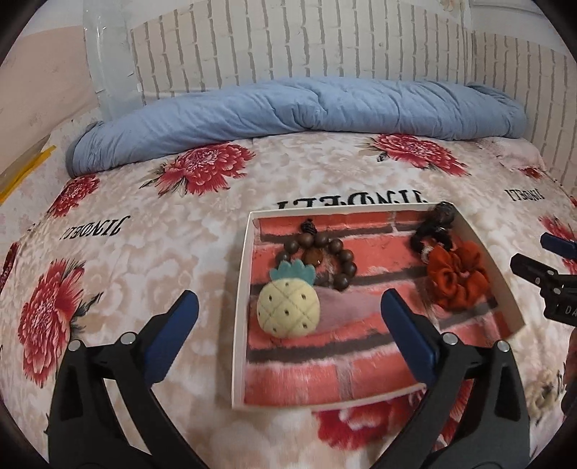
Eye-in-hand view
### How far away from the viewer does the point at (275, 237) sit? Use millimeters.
Roughly 307 millimeters.

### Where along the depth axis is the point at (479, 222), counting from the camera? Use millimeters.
Roughly 292 millimeters.

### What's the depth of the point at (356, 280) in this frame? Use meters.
Roughly 0.247 meters.

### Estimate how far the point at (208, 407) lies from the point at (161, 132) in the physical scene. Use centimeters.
Roughly 69.5 centimeters.

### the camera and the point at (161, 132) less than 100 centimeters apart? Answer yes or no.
Yes.

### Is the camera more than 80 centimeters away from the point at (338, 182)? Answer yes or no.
No.

